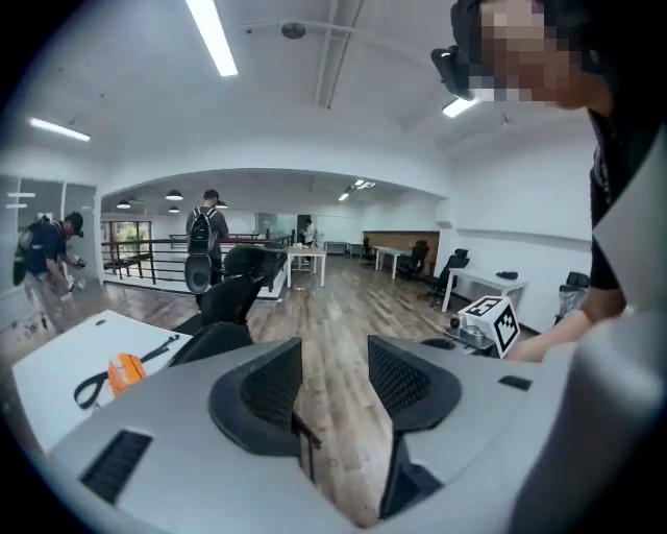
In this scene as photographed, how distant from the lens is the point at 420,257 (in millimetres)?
3714

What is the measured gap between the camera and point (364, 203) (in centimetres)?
599.9

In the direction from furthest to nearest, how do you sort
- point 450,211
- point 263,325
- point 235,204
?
point 235,204, point 450,211, point 263,325

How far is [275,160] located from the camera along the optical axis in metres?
2.112

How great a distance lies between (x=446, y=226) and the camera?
3.017 meters

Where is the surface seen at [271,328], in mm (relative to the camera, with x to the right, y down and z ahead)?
(-733, 786, 1778)

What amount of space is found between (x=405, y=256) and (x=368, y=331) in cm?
285.2

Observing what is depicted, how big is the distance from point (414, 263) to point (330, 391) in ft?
12.193

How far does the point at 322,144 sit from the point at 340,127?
47.0 centimetres

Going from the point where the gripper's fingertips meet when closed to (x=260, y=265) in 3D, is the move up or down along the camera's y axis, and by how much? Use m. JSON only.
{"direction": "up", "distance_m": 0.046}

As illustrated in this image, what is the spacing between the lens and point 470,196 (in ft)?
7.645

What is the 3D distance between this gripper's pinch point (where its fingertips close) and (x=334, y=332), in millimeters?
1850

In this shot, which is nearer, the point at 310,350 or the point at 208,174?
the point at 310,350

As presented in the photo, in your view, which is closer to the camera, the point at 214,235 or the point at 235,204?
the point at 214,235

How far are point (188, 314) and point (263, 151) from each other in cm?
269.2

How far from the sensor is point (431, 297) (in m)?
2.892

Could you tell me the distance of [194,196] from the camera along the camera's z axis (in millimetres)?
4395

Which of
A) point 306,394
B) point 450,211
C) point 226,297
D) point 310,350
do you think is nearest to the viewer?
point 226,297

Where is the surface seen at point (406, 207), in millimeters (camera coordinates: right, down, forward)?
(2373, -1790, 4538)

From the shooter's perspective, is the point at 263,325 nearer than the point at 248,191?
Yes

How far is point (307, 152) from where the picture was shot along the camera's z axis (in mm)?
2172

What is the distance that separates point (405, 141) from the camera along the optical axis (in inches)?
93.83

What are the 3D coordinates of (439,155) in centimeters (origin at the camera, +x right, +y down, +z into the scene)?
(226.0, -226.8, 254.4)

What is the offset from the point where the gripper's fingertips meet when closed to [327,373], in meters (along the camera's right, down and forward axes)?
(-0.041, 0.885, 1.071)

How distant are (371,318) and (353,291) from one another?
105.7 cm

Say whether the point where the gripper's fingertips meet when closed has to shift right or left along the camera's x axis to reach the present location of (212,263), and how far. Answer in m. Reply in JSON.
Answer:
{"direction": "left", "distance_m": 1.357}

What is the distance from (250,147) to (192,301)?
2700 millimetres
